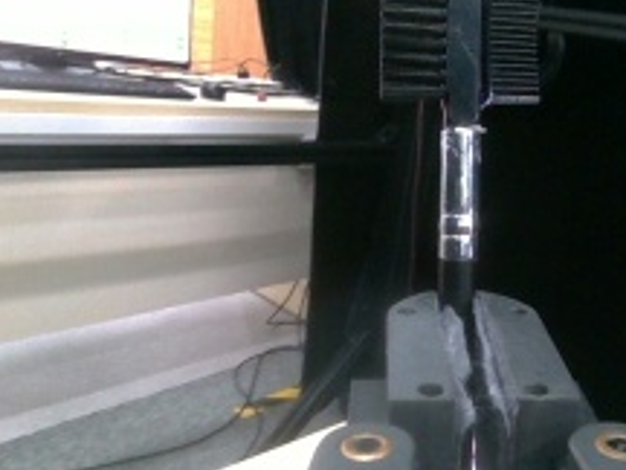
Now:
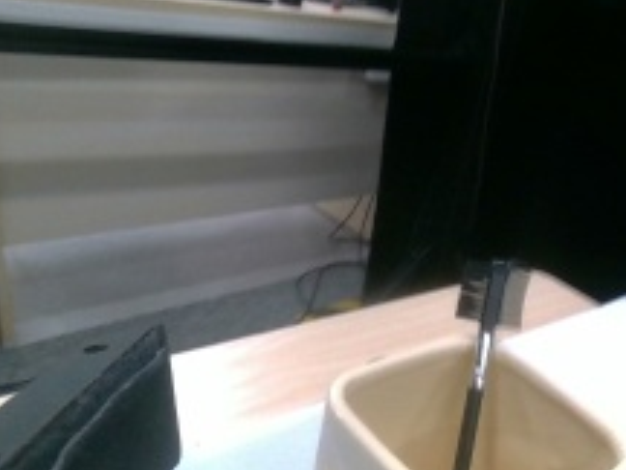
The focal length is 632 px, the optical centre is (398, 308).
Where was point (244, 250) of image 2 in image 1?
[178, 343]
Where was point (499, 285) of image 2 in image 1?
moved
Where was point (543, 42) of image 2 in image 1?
hidden
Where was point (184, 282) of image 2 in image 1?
[113, 382]
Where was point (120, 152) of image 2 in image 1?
[37, 255]
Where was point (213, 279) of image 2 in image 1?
[145, 376]
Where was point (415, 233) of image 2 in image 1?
[352, 319]
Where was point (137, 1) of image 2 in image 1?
[50, 105]
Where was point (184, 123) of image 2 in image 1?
[105, 221]
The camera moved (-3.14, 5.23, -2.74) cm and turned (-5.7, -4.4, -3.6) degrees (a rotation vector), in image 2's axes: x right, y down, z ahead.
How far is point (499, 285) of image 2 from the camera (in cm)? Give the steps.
In image 1: it moved, so can't triangulate
Depth by eye ≈ 23.0 cm
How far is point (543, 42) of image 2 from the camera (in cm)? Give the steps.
In image 1: hidden, so can't triangulate
Depth by eye ≈ 112.4 cm
